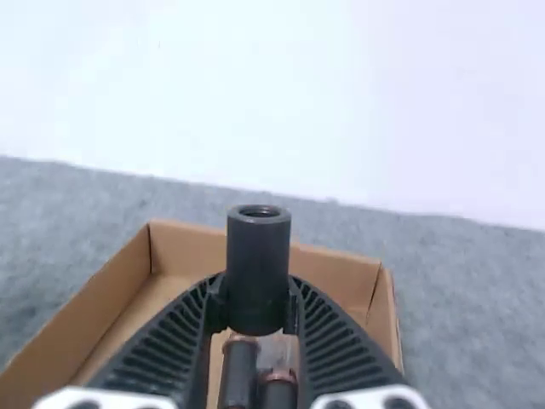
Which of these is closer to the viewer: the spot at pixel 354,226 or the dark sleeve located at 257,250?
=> the dark sleeve located at 257,250
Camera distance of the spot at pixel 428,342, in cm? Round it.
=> 24 cm
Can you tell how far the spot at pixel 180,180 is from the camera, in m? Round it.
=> 0.41 m
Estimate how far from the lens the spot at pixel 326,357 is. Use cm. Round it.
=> 9 cm
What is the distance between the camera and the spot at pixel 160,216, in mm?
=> 344 mm
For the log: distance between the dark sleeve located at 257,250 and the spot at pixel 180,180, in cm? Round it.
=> 32 cm
